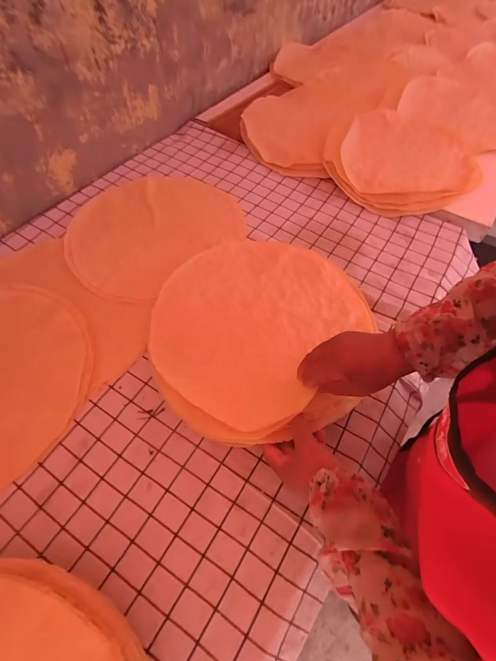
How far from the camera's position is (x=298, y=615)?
1.248ft

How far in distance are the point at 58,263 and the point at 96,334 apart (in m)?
0.202

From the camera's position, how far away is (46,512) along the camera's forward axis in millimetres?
421

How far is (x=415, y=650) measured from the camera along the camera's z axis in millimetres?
225

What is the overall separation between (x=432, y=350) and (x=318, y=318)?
0.725 feet

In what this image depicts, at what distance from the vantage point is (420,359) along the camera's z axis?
0.362 m

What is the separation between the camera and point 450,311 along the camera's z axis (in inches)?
13.65

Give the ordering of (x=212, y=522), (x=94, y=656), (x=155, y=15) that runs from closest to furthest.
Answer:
(x=94, y=656) → (x=212, y=522) → (x=155, y=15)

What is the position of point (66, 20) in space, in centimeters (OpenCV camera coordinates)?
(-35.9, -61.1, 64.2)

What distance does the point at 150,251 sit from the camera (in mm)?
673

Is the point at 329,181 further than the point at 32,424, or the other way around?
the point at 329,181

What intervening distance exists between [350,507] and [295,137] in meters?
0.885

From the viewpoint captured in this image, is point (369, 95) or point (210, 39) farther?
point (369, 95)

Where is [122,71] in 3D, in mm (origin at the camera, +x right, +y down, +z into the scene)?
(-300, -616, 775)

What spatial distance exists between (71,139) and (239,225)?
0.442 metres

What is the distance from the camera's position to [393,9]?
145.6cm

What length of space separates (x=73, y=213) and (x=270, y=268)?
19.18 inches

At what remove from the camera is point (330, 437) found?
475 millimetres

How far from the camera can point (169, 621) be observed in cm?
36.7

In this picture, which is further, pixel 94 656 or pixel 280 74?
pixel 280 74

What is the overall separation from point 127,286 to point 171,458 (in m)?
0.337

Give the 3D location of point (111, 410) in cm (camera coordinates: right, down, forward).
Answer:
(-20.7, 12.1, 49.3)

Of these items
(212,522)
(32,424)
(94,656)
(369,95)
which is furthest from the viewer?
(369,95)
